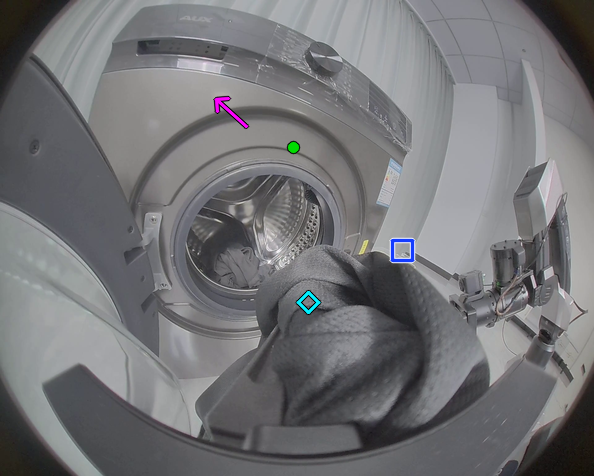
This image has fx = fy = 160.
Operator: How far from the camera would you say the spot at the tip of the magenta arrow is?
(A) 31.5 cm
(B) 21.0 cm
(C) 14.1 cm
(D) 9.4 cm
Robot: C
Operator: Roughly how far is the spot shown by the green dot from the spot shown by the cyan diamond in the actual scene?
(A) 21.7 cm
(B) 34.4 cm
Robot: A
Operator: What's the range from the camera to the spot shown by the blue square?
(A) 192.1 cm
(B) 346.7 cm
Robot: A
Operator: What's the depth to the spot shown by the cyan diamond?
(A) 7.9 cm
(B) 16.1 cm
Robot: A
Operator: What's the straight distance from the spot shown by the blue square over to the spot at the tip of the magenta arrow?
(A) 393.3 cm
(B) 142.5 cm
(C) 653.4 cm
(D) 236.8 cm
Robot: D
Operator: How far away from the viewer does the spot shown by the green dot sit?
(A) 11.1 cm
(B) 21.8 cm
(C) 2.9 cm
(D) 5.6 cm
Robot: B
